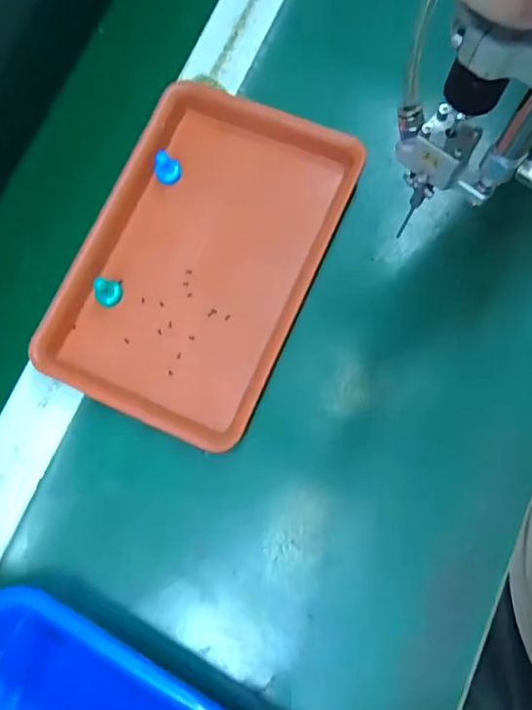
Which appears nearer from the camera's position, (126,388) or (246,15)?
(126,388)

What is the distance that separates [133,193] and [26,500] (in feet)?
0.759

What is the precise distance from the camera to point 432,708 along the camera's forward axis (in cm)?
32.5

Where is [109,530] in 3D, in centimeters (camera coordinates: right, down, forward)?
(-10.7, 11.9, 37.3)

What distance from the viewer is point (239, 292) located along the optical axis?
1.304ft

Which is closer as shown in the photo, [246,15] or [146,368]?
[146,368]

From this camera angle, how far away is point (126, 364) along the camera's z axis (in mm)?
388

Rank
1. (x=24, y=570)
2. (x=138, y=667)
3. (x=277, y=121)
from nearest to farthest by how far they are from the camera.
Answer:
(x=138, y=667) < (x=24, y=570) < (x=277, y=121)

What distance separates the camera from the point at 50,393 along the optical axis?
387 millimetres

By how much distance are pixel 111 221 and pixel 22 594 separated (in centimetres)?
25.7

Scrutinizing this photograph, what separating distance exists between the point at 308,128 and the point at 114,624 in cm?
36.6

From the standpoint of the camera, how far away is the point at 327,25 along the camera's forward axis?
1.484 ft

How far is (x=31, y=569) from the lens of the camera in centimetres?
36.1

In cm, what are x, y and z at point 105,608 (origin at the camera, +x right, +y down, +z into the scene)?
(-10.5, 16.6, 35.8)

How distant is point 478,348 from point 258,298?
0.531 feet

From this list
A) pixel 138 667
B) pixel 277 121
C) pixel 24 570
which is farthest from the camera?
pixel 277 121

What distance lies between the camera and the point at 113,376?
1.265ft

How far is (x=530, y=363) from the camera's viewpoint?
37.9 cm

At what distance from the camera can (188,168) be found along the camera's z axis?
422 mm

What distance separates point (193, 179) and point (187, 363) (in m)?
0.146

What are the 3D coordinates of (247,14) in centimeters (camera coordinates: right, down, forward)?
(-1.5, -27.6, 44.2)

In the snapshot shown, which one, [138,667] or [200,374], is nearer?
[138,667]

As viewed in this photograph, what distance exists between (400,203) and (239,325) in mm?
148
